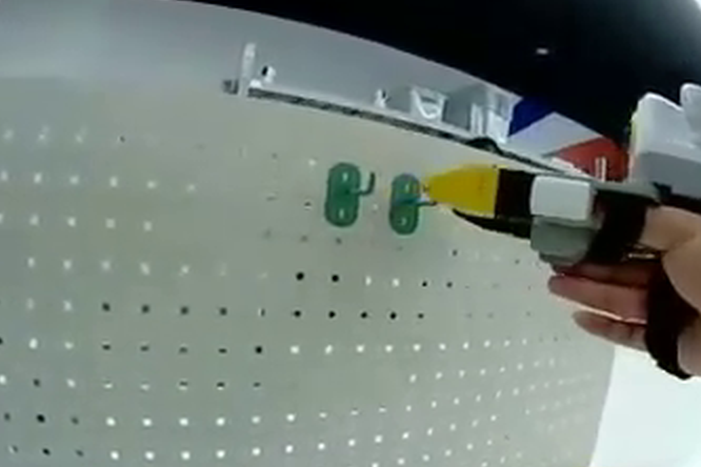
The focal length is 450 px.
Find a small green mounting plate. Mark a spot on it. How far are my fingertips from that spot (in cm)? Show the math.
Where the fingertips would meet: pixel (359, 448), depth: about 12.4 cm
Small green mounting plate: pixel (346, 190), depth: about 30.8 cm
Ahead = object depth - fingertip depth = 30.8 - 12.4 = 18.4 cm
Right of the fingertips: about -1.3 cm
Down from the fingertips: about -11.1 cm
Straight-line distance = sqrt(ahead^2 + right^2 + down^2) = sqrt(18.4^2 + (-1.3)^2 + (-11.1)^2) = 21.5 cm
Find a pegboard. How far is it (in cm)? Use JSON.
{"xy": [135, 301], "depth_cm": 25.1}
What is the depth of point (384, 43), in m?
2.980
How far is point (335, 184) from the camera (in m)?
0.303
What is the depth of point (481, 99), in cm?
272.0
